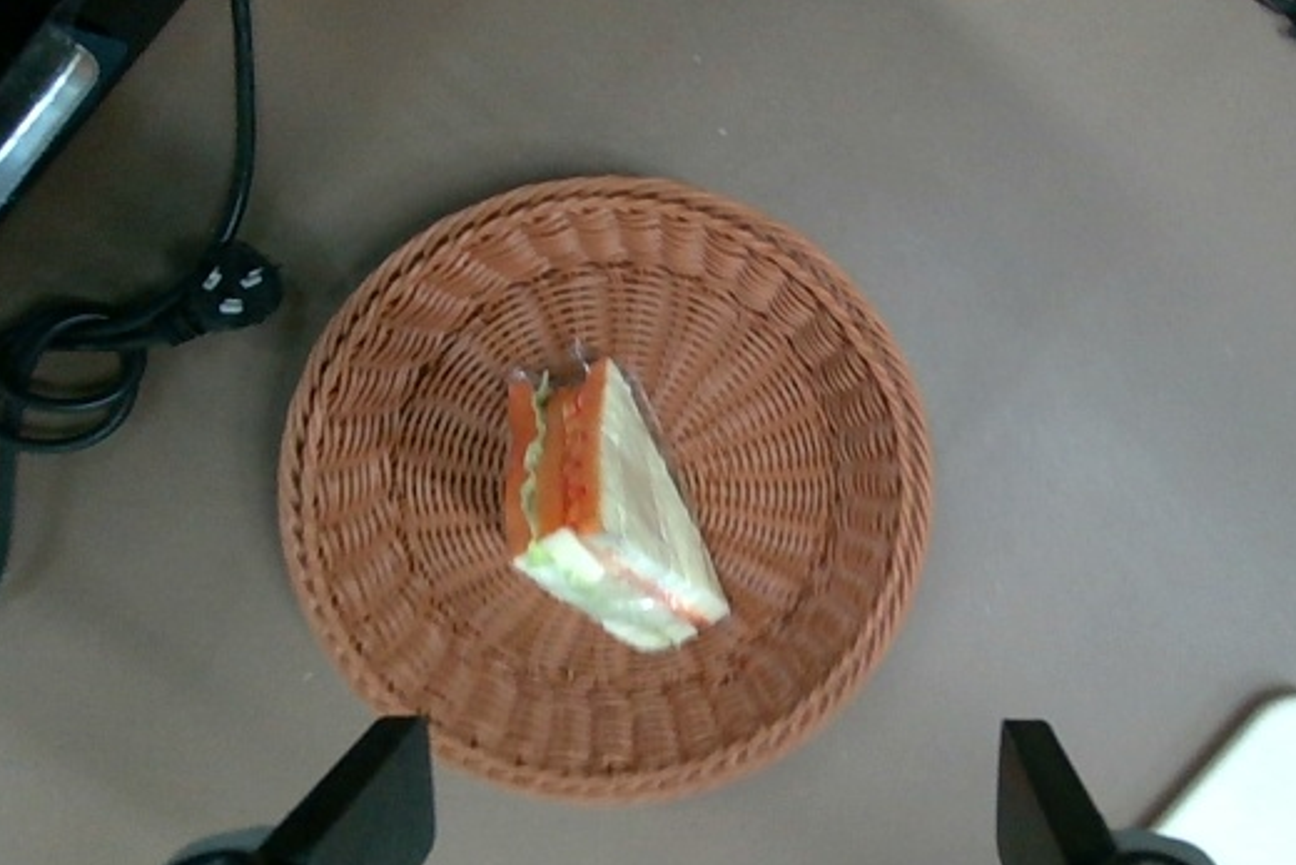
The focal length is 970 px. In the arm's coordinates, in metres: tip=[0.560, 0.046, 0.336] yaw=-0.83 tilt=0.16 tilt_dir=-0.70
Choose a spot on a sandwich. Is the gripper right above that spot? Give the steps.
Sandwich: at (606, 509)
Where the gripper would land: (666, 439)
Offset right in the picture ~ -0.026 m
Offset up in the picture ~ -0.010 m
Picture right, in the arm's axes = (cos(yaw), sin(yaw)) = (cos(-0.83), sin(-0.83)) = (0.675, -0.738)
Picture up, in the arm's axes = (-sin(yaw), cos(yaw)) = (0.738, 0.675)
Move = offset right * picture right + offset up * picture up = -0.026 * (0.675, -0.738) + (-0.010) * (0.738, 0.675) = (-0.025, 0.012) m
Target = tip + move = (0.560, 0.046) + (-0.025, 0.012) = (0.535, 0.058) m
Length of the move = sqrt((-0.025)**2 + 0.012**2) = 0.028 m
Lined up (within 0.02 m)? 0.028 >= 0.02, so no
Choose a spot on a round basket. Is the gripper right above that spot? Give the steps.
Round basket: at (813, 639)
Where the gripper would land: (666, 439)
Offset right in the picture ~ 0.070 m
Offset up in the picture ~ -0.104 m
Picture right, in the arm's axes = (cos(yaw), sin(yaw)) = (cos(-0.83), sin(-0.83)) = (0.675, -0.738)
Picture up, in the arm's axes = (-sin(yaw), cos(yaw)) = (0.738, 0.675)
Move = offset right * picture right + offset up * picture up = 0.070 * (0.675, -0.738) + (-0.104) * (0.738, 0.675) = (-0.030, -0.122) m
Target = tip + move = (0.560, 0.046) + (-0.030, -0.122) = (0.530, -0.076) m
Length of the move = sqrt((-0.030)**2 + (-0.122)**2) = 0.126 m
Lined up (within 0.02 m)? 0.126 >= 0.02, so no
